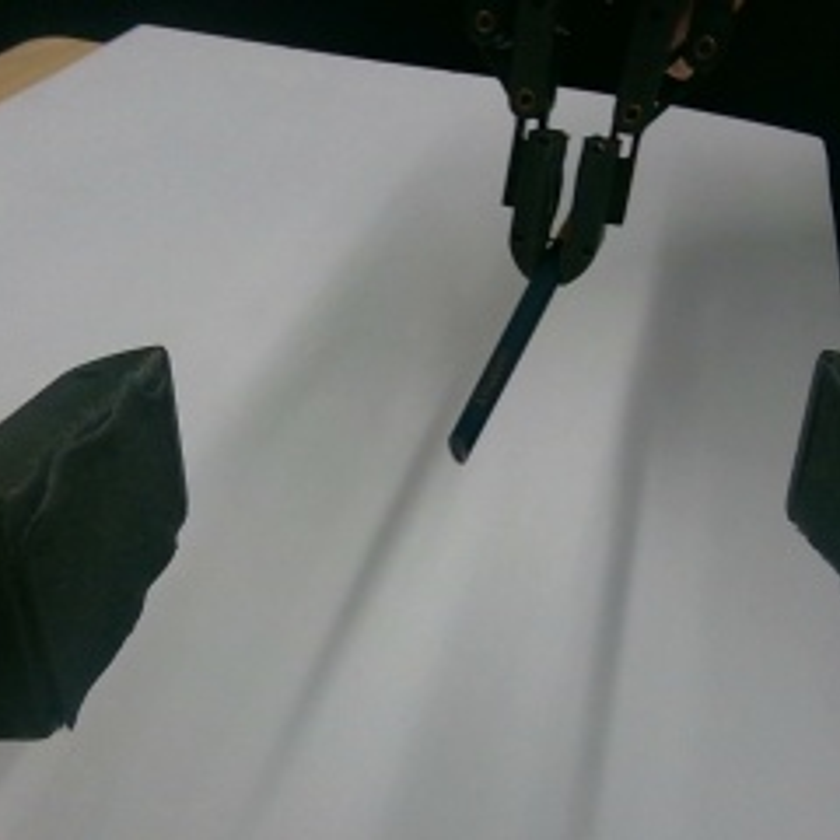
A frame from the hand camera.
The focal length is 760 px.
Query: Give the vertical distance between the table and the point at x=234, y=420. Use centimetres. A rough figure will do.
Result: 0 cm.
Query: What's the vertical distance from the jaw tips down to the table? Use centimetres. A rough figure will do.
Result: 12 cm.
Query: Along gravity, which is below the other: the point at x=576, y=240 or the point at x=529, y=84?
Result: The point at x=576, y=240.
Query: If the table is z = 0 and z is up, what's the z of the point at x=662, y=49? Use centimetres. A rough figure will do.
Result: 14 cm.
